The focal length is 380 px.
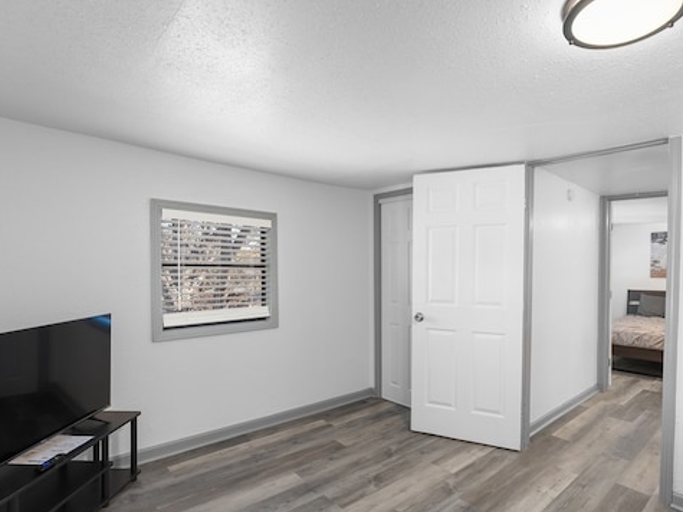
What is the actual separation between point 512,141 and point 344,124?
1.11 m

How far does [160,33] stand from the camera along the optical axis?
4.64 ft

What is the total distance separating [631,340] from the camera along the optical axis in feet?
15.2

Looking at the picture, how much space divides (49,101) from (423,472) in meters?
3.07

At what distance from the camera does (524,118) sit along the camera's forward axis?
2035 millimetres

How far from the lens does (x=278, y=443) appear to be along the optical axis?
9.99 ft

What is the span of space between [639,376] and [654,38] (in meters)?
4.94

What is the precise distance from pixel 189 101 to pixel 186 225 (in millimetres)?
1246

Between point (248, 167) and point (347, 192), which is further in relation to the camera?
point (347, 192)

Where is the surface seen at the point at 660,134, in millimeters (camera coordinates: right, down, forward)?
(1897, -718, 2142)

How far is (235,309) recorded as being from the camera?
3253 millimetres

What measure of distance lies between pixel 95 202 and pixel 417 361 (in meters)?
2.68

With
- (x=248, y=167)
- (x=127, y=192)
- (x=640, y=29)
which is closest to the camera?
(x=640, y=29)

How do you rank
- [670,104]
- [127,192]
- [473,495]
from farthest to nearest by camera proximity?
[127,192] > [473,495] > [670,104]

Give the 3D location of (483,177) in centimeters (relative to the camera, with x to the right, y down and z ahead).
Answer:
(115, -62, 299)

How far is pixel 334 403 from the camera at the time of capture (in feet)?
12.5

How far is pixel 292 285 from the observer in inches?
142

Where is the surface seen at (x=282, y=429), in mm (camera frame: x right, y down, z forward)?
(-502, 1525, 3325)

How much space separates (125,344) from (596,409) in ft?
13.9

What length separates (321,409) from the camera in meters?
3.73

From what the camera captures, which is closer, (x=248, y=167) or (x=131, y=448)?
(x=131, y=448)

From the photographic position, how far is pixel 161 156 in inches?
115

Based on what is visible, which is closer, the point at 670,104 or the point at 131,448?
the point at 670,104
